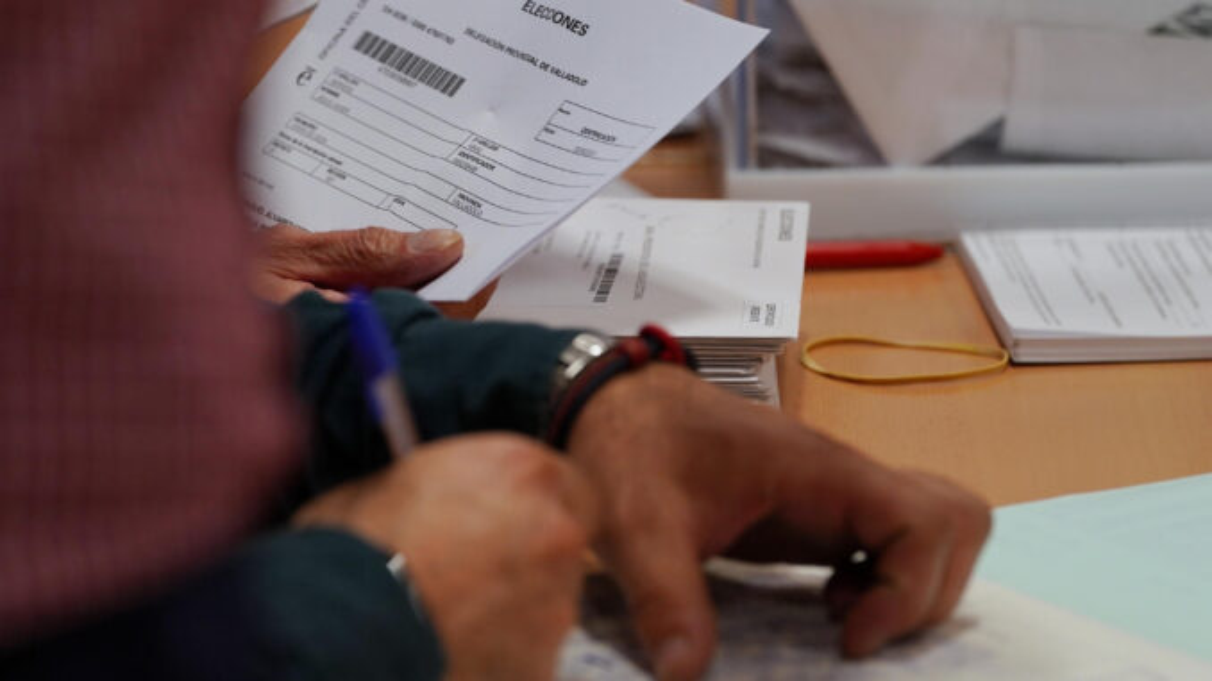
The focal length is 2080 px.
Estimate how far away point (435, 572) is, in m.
0.935
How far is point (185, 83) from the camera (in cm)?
84.1
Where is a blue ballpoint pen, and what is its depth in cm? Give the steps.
Location: (381, 374)
Opposite edges: (354, 292), (406, 454)
Size in the image = √((406 - 354)² + (454 - 292)²) = 170 px
Physical size ≈ 8.0 cm
Distance = focal length · physical size / size in the image = 2080 · 8.0 / 170 = 97.9 cm
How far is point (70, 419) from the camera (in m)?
0.816
